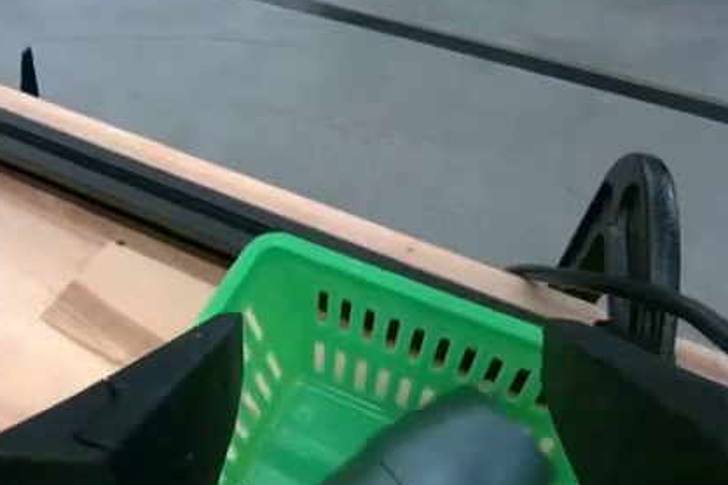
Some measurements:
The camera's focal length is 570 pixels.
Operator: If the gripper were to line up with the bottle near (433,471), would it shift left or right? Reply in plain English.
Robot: Relative to the gripper, the bottle near (433,471) is on the right.
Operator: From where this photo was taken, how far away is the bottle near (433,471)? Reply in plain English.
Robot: The bottle near (433,471) sits 5.1 inches from the camera.
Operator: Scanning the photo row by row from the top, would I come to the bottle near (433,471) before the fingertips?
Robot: No.
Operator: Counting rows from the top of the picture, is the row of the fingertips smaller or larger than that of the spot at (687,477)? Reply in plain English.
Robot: The row number is smaller for the fingertips.
